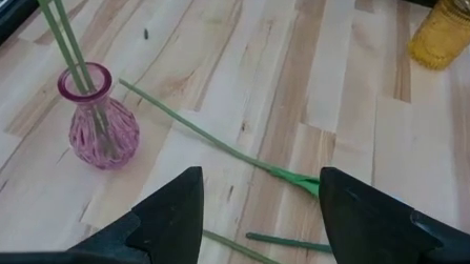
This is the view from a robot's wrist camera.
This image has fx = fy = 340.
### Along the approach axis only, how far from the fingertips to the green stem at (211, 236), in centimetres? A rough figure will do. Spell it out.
sixteen centimetres

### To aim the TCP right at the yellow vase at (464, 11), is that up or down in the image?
up

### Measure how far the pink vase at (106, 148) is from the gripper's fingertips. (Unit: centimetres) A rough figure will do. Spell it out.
twenty-two centimetres

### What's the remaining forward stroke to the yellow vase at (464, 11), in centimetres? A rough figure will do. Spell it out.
thirty-two centimetres

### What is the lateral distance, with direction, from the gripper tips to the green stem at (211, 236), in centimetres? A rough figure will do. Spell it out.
left three centimetres

